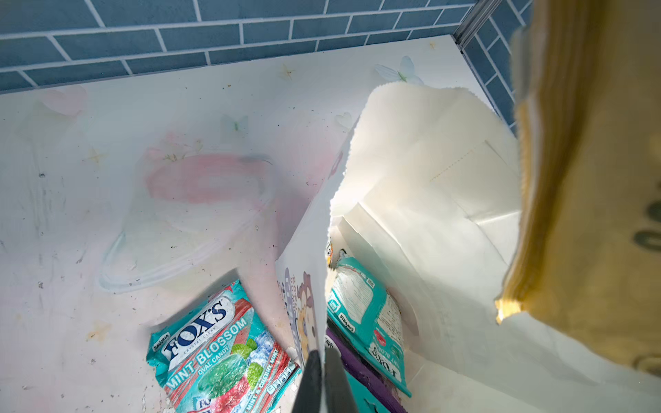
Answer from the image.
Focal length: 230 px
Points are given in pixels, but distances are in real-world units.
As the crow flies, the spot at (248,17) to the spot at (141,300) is 17.0 inches.
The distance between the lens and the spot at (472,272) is 8.1 inches.
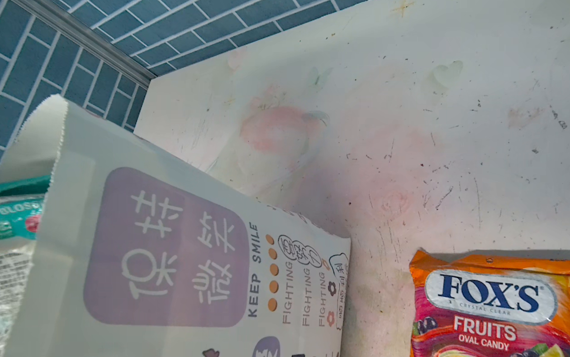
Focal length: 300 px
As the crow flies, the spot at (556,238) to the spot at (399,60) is 10.9 inches.
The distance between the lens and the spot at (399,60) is 16.0 inches.
